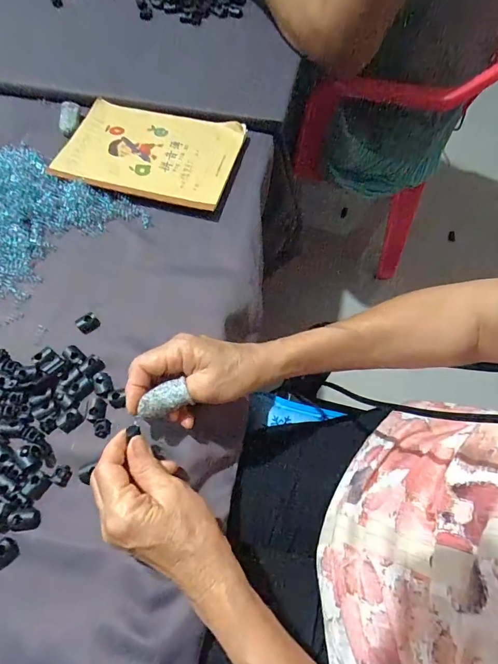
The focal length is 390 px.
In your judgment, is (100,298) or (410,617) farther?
(100,298)

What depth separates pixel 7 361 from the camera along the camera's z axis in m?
0.370

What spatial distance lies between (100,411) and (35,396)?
0.062 meters

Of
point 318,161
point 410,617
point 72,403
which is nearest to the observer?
point 410,617

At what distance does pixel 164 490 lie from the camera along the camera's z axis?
267mm

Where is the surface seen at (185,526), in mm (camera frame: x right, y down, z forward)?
(-42, 128, 254)

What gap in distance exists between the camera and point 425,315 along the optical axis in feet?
1.164

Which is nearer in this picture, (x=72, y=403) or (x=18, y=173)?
(x=72, y=403)

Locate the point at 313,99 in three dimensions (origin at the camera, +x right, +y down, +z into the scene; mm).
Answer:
(104, -373, 620)

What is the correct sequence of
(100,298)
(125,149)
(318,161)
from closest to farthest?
(100,298) < (125,149) < (318,161)

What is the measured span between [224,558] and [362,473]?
0.485ft

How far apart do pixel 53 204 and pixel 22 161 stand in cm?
7.5

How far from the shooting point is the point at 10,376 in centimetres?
36.1

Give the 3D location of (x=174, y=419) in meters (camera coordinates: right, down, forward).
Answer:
(-0.062, 0.073, 0.324)

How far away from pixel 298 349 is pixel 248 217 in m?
0.248

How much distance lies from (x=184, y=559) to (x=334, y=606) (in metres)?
0.144

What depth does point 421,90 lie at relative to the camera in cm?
59.3

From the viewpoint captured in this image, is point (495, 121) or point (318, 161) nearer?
point (318, 161)

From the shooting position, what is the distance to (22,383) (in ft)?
1.170

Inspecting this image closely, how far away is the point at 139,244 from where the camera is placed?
0.437 m

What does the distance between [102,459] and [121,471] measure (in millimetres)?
18

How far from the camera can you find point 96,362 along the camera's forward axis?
36.8 centimetres

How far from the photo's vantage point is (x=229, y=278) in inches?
16.86
